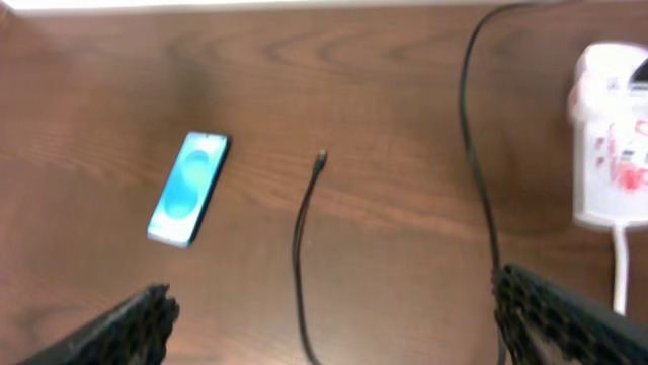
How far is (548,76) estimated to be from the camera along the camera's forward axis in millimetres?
396

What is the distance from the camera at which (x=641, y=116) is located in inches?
12.69

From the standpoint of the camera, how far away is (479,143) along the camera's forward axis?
385mm

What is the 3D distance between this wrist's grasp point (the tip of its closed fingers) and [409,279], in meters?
0.281

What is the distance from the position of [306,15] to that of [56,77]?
1.627 ft

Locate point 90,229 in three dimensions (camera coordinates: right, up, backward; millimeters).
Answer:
(-333, -70, -472)

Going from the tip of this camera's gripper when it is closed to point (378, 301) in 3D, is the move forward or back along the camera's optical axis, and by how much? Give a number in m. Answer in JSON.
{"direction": "forward", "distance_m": 0.254}

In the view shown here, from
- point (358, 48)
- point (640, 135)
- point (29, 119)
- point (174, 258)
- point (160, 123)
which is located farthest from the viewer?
point (29, 119)

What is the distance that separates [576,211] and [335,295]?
263 mm

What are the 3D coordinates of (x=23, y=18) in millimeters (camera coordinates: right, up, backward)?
(-659, 359, -725)

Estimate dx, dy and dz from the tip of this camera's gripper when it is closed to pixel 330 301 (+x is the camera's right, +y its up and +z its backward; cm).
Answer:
(1.1, -9.7, -26.5)

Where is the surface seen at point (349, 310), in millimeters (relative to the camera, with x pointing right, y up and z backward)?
(31, -139, -352)

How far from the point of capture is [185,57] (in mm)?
556

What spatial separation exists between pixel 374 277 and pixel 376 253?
0.083ft

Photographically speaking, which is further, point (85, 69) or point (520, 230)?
point (85, 69)

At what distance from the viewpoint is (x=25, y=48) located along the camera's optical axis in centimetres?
68.0

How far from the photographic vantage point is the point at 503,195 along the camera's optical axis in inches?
14.09

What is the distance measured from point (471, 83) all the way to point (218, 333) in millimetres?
432

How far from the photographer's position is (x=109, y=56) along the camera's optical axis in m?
0.606

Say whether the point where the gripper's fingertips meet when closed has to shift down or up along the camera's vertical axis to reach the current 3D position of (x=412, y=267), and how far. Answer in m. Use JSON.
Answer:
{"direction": "down", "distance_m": 0.058}

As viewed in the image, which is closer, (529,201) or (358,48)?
(529,201)

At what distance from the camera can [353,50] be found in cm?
47.9

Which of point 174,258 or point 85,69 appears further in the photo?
point 85,69

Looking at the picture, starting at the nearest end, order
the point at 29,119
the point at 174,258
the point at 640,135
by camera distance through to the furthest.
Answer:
the point at 640,135 → the point at 174,258 → the point at 29,119

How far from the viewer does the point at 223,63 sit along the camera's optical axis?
0.531 m

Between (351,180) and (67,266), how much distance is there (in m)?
0.416

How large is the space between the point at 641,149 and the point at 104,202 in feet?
2.160
